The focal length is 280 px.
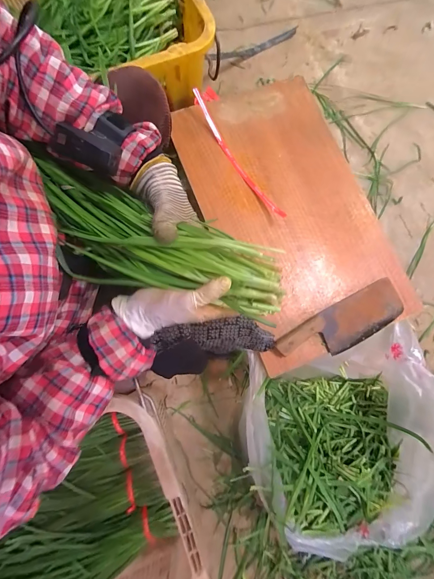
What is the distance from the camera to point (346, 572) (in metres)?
0.776

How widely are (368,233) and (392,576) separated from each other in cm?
88.8

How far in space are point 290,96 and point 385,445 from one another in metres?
0.900

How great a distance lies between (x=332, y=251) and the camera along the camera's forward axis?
594mm

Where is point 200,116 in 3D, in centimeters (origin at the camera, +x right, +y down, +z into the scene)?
(-3.7, -39.6, 62.3)

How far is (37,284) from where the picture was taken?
0.241 metres

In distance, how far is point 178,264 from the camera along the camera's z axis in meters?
0.325

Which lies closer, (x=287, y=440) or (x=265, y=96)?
(x=265, y=96)

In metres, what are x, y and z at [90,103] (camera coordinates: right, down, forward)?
(-0.141, -0.209, 0.306)

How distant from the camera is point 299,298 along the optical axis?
1.880 feet

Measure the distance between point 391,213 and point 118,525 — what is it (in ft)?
3.886

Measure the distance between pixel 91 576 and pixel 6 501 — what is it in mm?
598

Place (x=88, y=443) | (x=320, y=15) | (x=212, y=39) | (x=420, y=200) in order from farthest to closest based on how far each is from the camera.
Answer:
1. (x=320, y=15)
2. (x=420, y=200)
3. (x=88, y=443)
4. (x=212, y=39)

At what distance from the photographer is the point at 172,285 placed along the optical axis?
1.096 feet

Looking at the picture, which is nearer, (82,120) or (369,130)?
(82,120)

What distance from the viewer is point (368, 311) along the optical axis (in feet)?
1.866

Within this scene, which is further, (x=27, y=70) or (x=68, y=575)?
(x=68, y=575)

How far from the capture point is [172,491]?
457 millimetres

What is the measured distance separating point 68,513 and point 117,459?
0.470 feet

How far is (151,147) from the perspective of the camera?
1.112 feet

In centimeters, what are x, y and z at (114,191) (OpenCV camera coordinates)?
(-13.2, -12.7, 35.9)

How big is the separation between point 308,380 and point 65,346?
67.1 centimetres

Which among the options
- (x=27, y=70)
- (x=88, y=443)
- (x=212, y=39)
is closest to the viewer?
(x=27, y=70)
